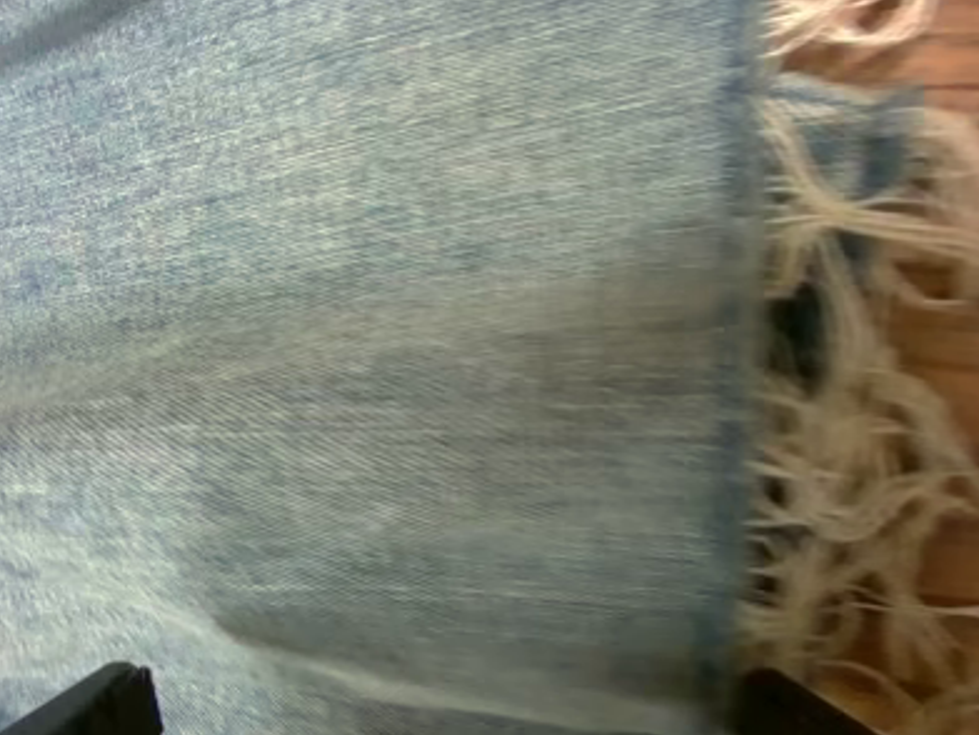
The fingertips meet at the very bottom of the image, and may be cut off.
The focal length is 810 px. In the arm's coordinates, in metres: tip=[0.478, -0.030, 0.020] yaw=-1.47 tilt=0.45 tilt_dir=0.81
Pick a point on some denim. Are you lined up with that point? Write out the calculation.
Denim: pixel (203, 301)
Spot straight below the gripper: (483, 642)
Error right in the image ≈ -0.045 m
Error up in the image ≈ 0.049 m
Image right, in the arm's axes = (cos(yaw), sin(yaw)) = (cos(-1.47), sin(-1.47)) = (0.101, -0.995)
Image up, in the arm's axes = (-sin(yaw), cos(yaw)) = (0.995, 0.101)
Move = error right × image right + error up × image up = -0.045 × (0.101, -0.995) + 0.049 × (0.995, 0.101) = (0.044, 0.050) m
Goal = tip + move = (0.478, -0.030) + (0.044, 0.050) = (0.522, 0.020) m
Length of the move = √(0.044² + 0.050²) = 0.067 m
Lined up (within 0.02 m)? 0.067 ≥ 0.02, so no
